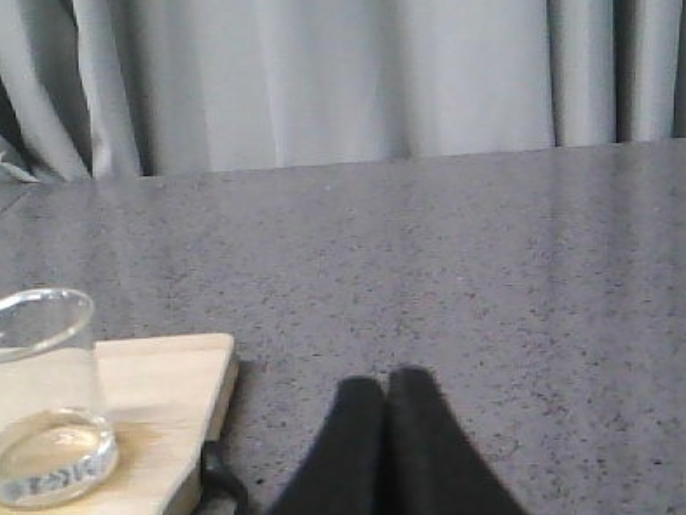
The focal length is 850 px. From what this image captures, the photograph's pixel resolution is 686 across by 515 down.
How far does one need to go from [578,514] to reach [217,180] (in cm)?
46.3

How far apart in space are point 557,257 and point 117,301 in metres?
0.26

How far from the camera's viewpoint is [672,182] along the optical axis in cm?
60.3

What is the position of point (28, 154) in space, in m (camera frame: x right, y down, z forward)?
(-0.262, -0.087, 0.730)

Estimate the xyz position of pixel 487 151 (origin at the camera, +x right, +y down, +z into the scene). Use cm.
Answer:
(12.2, -9.0, 71.1)

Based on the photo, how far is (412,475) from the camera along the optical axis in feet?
0.29

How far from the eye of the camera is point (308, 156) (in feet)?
2.35

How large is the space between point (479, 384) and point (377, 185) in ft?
0.96

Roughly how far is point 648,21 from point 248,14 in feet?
1.06

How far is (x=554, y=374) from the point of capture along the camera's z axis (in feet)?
1.25

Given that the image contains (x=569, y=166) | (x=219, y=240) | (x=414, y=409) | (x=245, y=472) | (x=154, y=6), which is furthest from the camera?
(x=154, y=6)

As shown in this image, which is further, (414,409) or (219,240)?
(219,240)

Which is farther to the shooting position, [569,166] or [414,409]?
[569,166]

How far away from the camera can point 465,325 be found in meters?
0.43

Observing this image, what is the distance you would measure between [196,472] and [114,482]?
0.03 metres

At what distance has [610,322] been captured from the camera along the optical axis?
1.384 feet

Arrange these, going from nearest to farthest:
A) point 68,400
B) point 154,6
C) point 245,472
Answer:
point 68,400
point 245,472
point 154,6

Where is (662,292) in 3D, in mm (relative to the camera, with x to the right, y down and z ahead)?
(169, 19, 447)

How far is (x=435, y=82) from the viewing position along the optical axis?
2.284 feet

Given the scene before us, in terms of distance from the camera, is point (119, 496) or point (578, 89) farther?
point (578, 89)

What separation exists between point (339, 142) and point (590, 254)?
276mm

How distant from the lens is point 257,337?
440mm

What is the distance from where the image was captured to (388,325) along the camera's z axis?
43.9 cm
